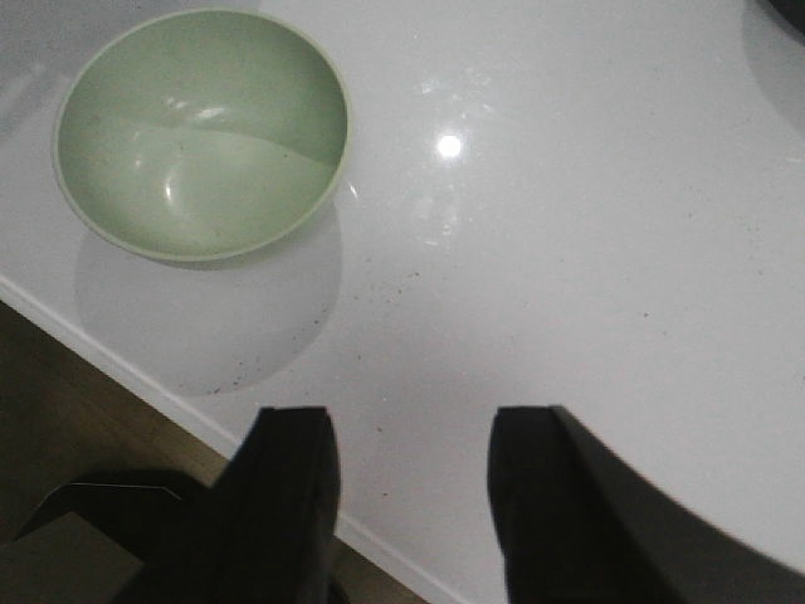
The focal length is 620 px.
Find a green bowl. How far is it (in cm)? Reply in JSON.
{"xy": [200, 132], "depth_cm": 33.5}
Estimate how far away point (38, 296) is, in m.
0.32
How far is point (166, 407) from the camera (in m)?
0.30
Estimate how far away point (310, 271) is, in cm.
32.3
